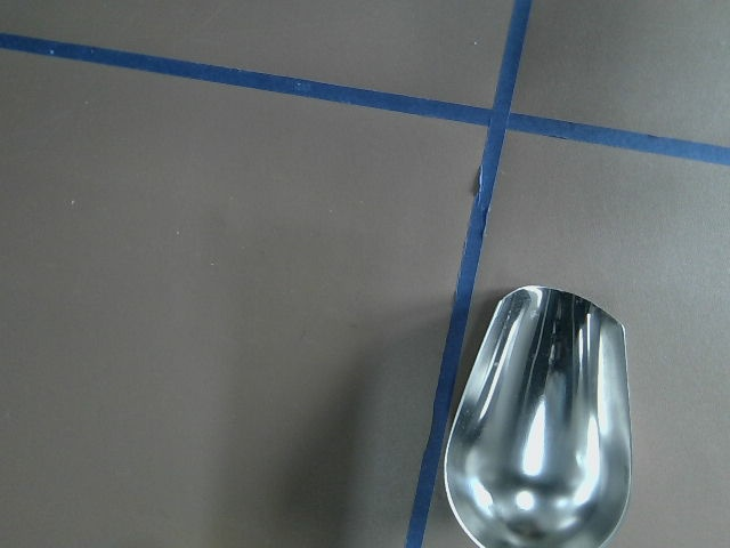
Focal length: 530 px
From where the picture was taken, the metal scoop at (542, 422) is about 294 millimetres away.
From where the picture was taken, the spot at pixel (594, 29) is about 304 millimetres away.
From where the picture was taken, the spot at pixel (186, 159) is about 332 millimetres away.
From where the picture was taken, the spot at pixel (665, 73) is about 301 millimetres away.
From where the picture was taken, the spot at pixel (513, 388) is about 298 millimetres away.
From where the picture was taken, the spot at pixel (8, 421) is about 351 millimetres away.
